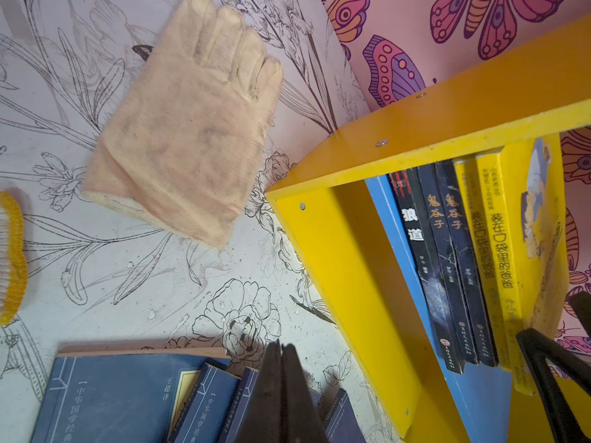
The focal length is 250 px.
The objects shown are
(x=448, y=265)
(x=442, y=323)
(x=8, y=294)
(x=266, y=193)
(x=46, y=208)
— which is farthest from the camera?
(x=266, y=193)

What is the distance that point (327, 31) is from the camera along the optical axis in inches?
16.50

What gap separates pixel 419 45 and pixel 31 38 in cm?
50.1

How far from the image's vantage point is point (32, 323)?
158 millimetres

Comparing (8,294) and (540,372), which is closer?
(8,294)

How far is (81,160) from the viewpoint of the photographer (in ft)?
0.596

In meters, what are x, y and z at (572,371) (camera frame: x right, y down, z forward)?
(0.169, 0.086, 0.166)

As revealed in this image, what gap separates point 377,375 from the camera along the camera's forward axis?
0.411 metres

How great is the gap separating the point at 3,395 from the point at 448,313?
336 millimetres

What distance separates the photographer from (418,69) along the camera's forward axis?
45.0 centimetres

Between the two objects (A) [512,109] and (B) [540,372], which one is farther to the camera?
(B) [540,372]

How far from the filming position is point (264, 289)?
29.2cm

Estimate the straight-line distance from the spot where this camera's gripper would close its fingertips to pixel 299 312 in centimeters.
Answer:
24.0

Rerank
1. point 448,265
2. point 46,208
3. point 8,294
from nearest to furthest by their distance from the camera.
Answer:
point 8,294
point 46,208
point 448,265

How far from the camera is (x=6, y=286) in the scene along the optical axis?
0.464 feet

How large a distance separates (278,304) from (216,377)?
0.347ft

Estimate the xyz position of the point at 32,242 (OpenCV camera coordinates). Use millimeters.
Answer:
(-182, 14, 161)

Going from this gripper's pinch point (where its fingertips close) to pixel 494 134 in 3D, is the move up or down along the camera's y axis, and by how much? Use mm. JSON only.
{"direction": "up", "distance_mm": 94}

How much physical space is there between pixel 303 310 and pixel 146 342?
0.185 metres

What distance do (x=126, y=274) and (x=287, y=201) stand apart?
0.180 metres

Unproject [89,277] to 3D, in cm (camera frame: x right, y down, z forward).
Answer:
(-15.7, 4.0, 18.1)

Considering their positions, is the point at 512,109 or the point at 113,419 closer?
the point at 512,109

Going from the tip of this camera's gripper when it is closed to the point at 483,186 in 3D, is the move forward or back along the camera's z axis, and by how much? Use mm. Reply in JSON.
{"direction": "forward", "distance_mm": 71}

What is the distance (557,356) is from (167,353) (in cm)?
27.7

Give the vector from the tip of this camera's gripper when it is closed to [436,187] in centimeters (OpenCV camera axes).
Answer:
(10.7, -7.2, 9.0)

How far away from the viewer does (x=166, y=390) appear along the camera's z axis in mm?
202

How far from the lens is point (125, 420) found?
18.1 centimetres
